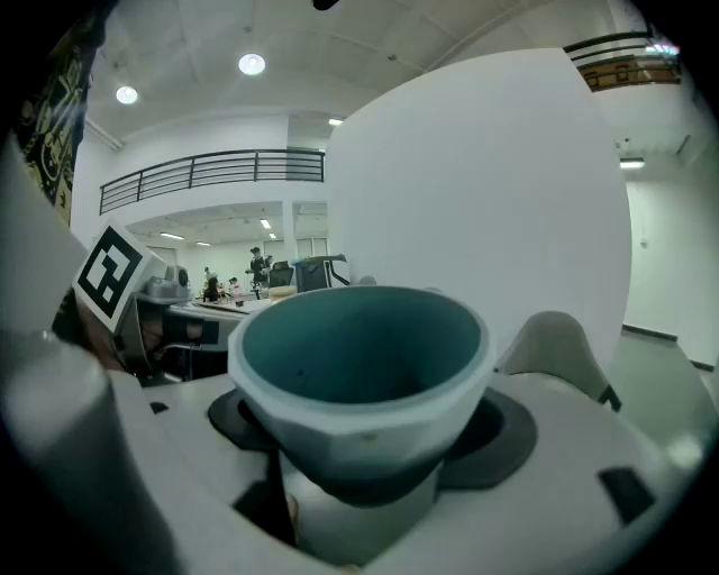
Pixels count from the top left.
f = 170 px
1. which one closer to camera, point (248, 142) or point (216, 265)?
point (248, 142)
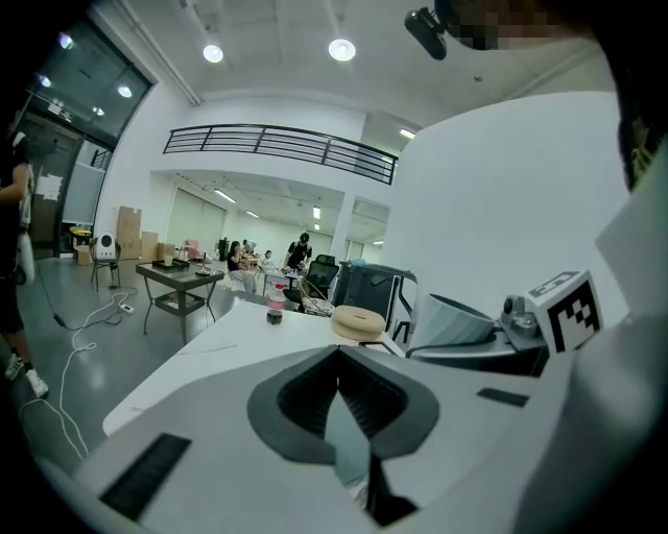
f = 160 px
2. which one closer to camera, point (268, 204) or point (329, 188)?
point (329, 188)
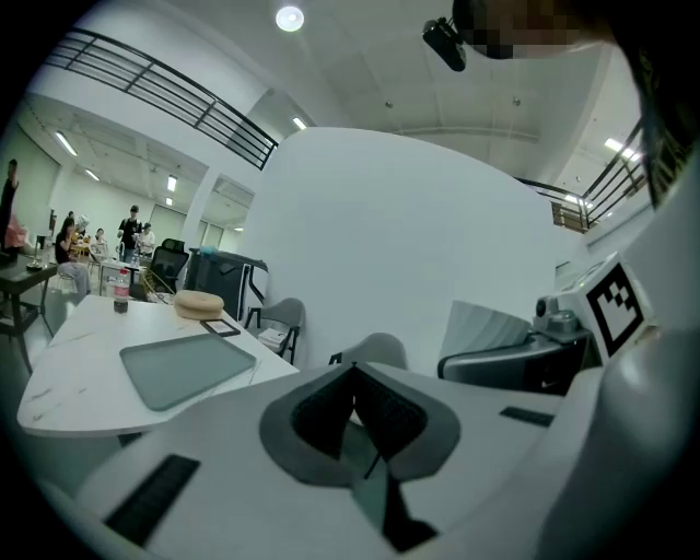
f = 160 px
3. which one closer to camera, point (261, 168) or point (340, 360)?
point (340, 360)
